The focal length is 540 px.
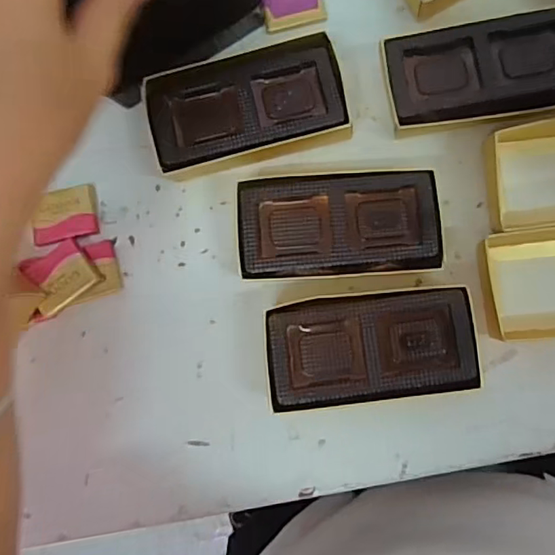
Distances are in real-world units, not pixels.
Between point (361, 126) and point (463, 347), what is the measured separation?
14.9 centimetres

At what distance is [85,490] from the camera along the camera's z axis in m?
0.34

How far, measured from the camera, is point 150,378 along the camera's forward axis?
34.5cm

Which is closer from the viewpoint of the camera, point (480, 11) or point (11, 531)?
point (11, 531)

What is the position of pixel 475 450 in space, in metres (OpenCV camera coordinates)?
(0.116, 0.099, 0.313)

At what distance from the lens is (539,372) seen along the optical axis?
30.7 centimetres

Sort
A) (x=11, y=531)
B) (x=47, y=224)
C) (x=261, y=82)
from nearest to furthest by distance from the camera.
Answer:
(x=11, y=531), (x=261, y=82), (x=47, y=224)

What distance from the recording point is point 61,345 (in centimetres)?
35.2

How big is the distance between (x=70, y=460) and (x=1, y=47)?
251 millimetres

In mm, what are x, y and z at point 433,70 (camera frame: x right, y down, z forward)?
(92, -122, 297)

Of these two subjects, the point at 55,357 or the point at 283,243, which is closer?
the point at 283,243

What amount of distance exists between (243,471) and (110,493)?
78 millimetres

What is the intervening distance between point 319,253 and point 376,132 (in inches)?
3.53

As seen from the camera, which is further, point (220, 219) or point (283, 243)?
point (220, 219)

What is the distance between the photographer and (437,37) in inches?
11.62

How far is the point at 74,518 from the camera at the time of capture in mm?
343

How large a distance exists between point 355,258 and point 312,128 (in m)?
0.08

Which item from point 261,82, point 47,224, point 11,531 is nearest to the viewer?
point 11,531

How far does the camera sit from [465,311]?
11.30 inches

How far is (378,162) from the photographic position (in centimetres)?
33.2

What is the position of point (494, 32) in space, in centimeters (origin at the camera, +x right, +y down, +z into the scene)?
(12.6, -14.1, 28.5)

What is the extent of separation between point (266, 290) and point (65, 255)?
0.404ft

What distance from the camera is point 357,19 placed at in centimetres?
33.5
